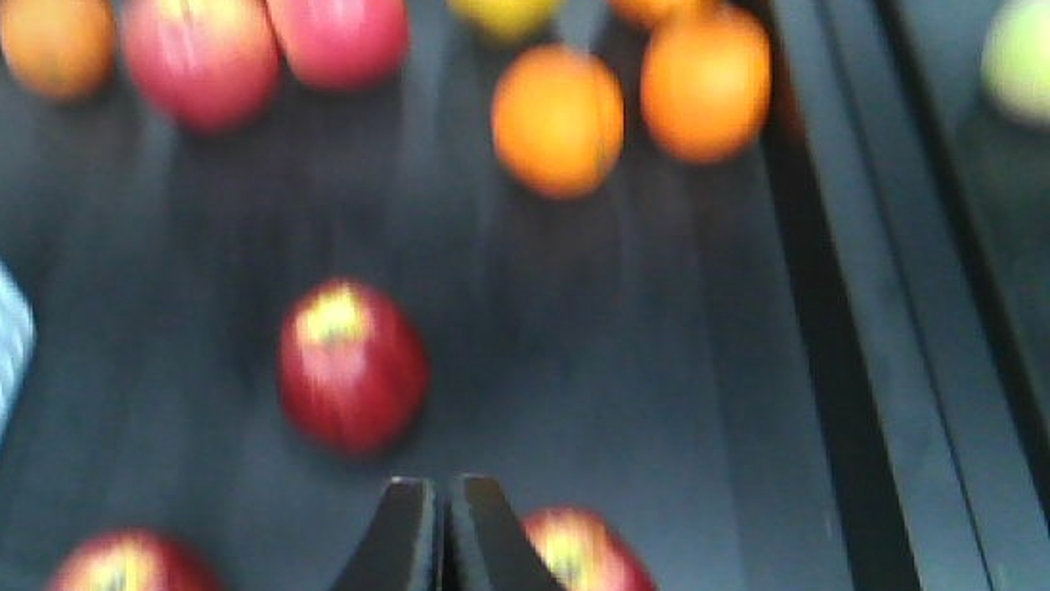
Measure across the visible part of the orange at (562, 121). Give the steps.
Actual span ≈ 7.2 cm
Endpoints: (492, 121), (622, 121)
Span in the image = 622 − 492 = 130 px
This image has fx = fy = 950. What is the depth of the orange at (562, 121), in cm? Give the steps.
Distance = focal length × actual span ÷ span in the image = 950 × 7.2 ÷ 130 = 52.6 cm
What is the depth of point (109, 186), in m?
0.607
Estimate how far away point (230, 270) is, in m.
0.557
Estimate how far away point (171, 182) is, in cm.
60.4
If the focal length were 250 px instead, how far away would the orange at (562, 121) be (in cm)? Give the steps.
Distance = focal length × actual span ÷ span in the image = 250 × 7.2 ÷ 130 = 13.8 cm
